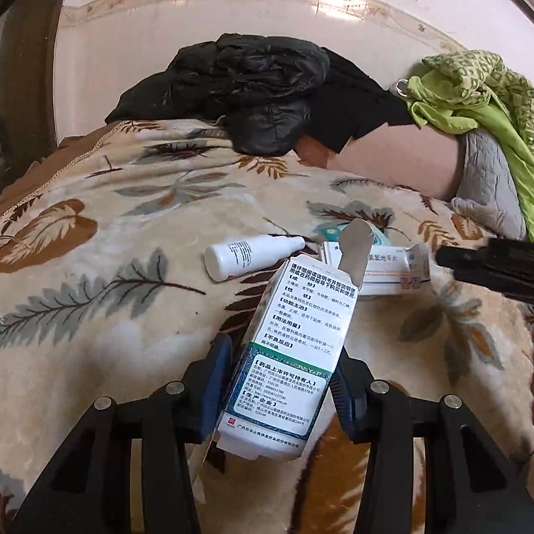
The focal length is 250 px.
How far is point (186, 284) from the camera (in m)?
0.188
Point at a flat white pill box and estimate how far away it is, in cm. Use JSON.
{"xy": [390, 273], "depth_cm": 22.3}
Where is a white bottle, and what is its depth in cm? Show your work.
Position in the image: (250, 257)
Edge pixels: (251, 237), (258, 270)
Size in the image = √((258 - 251)² + (270 - 237)²) = 34 px
Real size ≈ 2.9 cm
Depth = focal length · real size / size in the image = 250 · 2.9 / 34 = 21.3 cm
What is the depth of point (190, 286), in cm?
18.9
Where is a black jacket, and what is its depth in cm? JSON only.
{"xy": [254, 99], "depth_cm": 40.8}
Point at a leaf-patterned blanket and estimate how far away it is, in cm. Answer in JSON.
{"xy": [94, 267], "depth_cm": 18.3}
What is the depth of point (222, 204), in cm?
24.5
